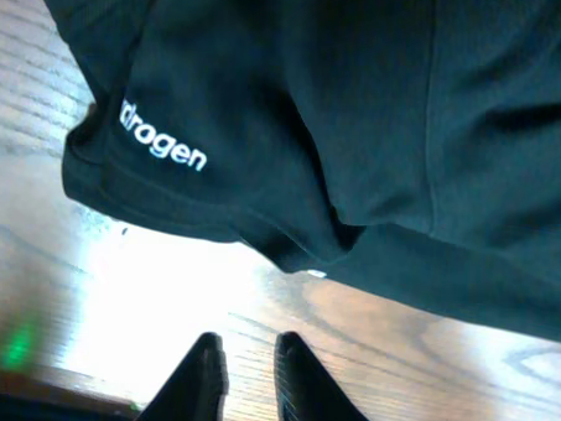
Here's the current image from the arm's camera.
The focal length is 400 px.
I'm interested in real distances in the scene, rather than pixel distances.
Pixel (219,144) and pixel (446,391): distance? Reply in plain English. The distance from pixel (219,144) to pixel (446,391) is 282 millimetres.
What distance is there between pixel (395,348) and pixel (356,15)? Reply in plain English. The Euclidean distance from pixel (395,348) to pixel (356,15) measures 225 millimetres.
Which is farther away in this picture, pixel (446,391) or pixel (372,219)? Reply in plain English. Out of pixel (446,391) and pixel (372,219), the one further from the camera is pixel (446,391).
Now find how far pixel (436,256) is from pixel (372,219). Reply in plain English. From pixel (372,219) to pixel (436,256) it is 62 millimetres.
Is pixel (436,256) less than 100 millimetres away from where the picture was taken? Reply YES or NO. NO.
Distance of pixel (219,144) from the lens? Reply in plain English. The camera sees pixel (219,144) at a depth of 166 millimetres.
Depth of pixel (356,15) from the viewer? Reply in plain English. The camera's distance to pixel (356,15) comes out to 146 millimetres.
